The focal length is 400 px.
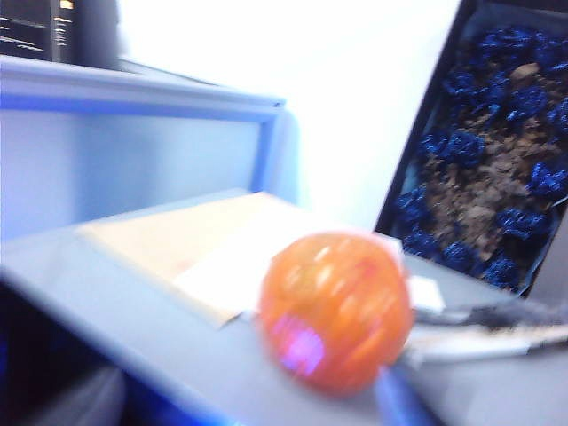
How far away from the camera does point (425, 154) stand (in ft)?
1.889

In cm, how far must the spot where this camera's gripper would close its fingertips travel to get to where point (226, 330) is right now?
14.3

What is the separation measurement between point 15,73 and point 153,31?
2.303ft

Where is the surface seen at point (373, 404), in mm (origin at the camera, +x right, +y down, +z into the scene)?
(42, 96, 203)

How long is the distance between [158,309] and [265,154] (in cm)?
58.1

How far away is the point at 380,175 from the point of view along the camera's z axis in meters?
0.742

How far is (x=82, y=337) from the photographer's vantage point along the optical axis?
0.682ft

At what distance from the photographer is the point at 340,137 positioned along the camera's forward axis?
773 millimetres

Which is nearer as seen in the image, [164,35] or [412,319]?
[412,319]

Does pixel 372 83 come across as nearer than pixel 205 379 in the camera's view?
No

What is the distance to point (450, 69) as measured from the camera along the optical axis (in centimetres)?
57.7

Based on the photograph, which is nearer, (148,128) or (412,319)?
(412,319)

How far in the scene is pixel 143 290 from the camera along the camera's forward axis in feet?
0.826

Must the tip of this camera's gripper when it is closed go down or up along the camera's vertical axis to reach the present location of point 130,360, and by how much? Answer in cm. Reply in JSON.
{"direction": "down", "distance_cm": 3.5}

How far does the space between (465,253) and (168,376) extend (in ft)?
1.439

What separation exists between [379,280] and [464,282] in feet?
0.743

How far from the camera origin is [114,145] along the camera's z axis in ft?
1.661

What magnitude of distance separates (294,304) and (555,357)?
212 mm

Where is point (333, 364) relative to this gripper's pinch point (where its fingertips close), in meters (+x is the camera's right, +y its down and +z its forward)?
(0.029, 0.032, 0.087)

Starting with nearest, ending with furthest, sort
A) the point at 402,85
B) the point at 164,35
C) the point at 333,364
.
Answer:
the point at 333,364
the point at 402,85
the point at 164,35

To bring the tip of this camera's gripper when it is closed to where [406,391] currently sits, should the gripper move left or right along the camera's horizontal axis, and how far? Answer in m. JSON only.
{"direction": "right", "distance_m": 0.034}

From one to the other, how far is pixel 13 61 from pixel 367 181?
0.561 meters

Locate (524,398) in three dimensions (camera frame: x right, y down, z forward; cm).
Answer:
(13.5, 10.7, 23.2)

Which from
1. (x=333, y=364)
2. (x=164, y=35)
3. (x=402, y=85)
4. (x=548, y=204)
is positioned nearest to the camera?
(x=333, y=364)

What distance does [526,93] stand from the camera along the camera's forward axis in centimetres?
53.4

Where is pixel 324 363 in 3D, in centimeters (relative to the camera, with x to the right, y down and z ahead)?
(1.6, 6.9, 18.4)

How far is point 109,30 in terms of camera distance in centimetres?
73.7
